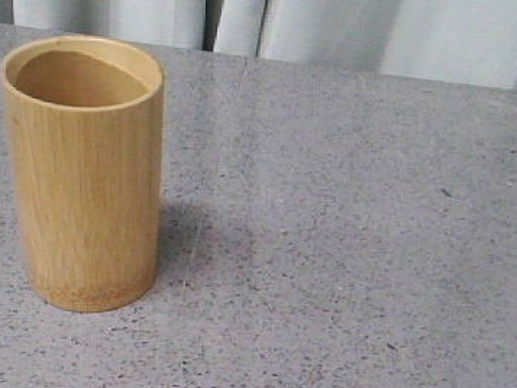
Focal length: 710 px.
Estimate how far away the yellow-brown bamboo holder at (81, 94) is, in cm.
38.4
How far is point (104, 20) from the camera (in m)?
0.720
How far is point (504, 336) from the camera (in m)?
0.412
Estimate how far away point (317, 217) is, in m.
0.491
